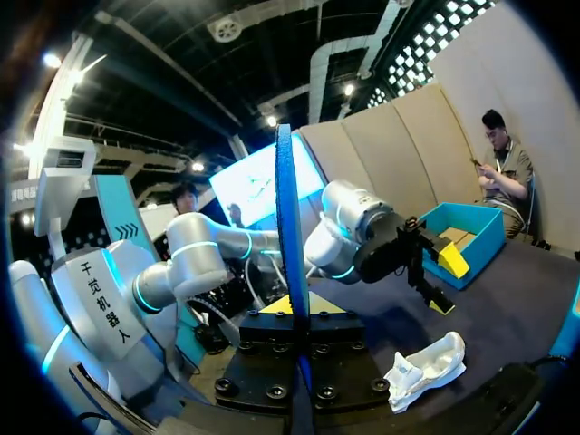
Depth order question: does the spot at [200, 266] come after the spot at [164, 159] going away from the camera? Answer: no
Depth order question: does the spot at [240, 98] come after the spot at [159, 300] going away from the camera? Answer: yes
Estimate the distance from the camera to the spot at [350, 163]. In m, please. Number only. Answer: 2.13
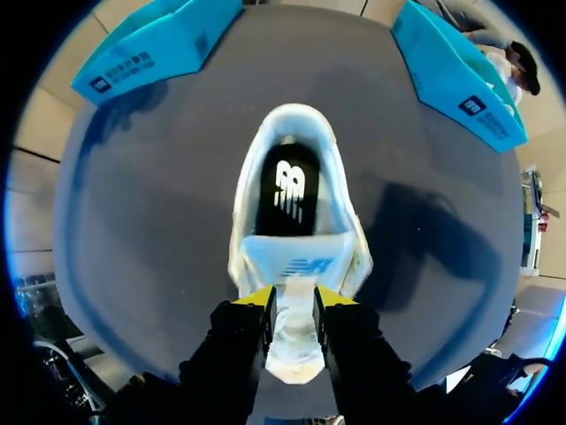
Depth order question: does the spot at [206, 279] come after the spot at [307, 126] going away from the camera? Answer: yes
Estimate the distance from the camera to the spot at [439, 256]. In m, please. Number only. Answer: 0.24
